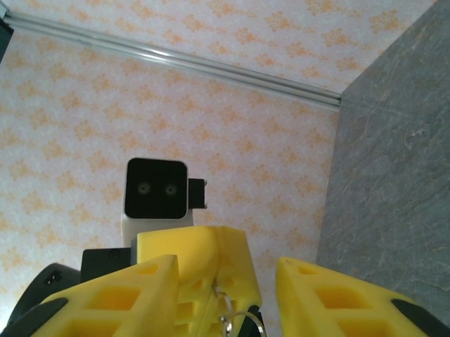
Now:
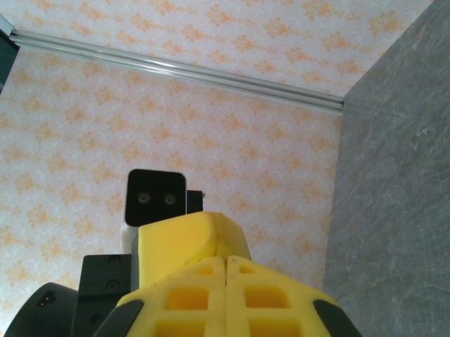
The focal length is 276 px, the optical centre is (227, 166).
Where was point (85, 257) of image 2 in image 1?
moved
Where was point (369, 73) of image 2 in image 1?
[368, 71]
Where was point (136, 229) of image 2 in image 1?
moved
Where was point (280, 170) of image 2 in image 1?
[276, 163]
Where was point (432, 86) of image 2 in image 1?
[429, 87]
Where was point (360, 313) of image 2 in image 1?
hidden
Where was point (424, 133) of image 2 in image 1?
[419, 133]
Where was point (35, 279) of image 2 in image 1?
[30, 265]
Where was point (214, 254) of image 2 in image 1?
moved
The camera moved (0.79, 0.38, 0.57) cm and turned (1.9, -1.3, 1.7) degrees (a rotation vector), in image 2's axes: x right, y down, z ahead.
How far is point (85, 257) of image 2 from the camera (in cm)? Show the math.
In image 1: it moved, so can't triangulate
Depth ≈ 15.9 cm
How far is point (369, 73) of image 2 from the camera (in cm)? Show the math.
In image 1: (368, 71)
Lens distortion: small
Without the rotation = (368, 71) rotated by (-1.9, 1.3, -1.7) degrees = (372, 76)
Disparity in x = 372 - 369 = 3 px, too small to triangulate
Depth ≈ 59.5 cm
